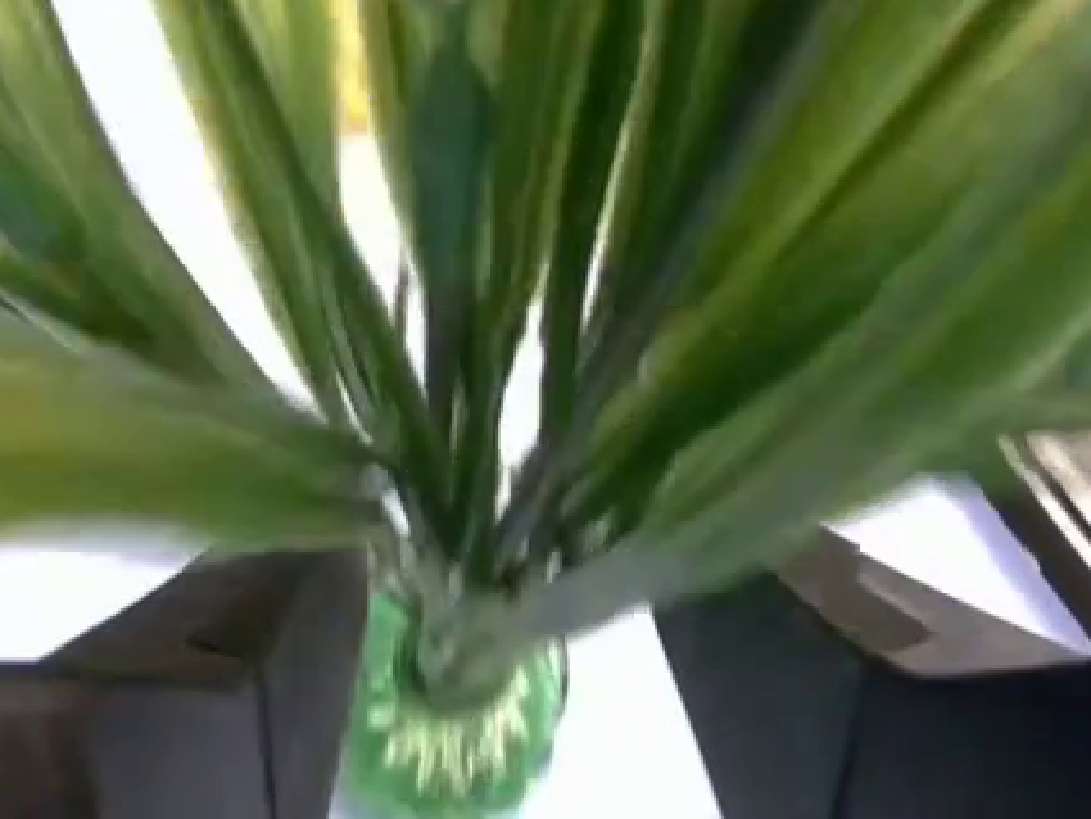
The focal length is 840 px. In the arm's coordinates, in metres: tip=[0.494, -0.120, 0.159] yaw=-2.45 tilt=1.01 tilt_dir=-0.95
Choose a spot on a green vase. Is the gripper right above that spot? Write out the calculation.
Green vase: pixel (440, 763)
Going straight down, the gripper lands at: (524, 490)
Error right in the picture ≈ 0.002 m
Error up in the picture ≈ -0.013 m
Picture right, in the arm's axes = (cos(yaw), sin(yaw)) = (cos(-2.45), sin(-2.45)) = (-0.770, -0.638)
Picture up, in the arm's axes = (-sin(yaw), cos(yaw)) = (0.638, -0.770)
Move = error right · picture right + error up · picture up = 0.002 · (-0.770, -0.638) + (-0.013) · (0.638, -0.770) = (-0.010, 0.009) m
New position = tip + move = (0.494, -0.120) + (-0.010, 0.009) = (0.484, -0.111) m
Distance to move = √((-0.010)² + 0.009²) = 0.013 m
Lined up (within 0.02 m)? 0.013 < 0.02, so yes
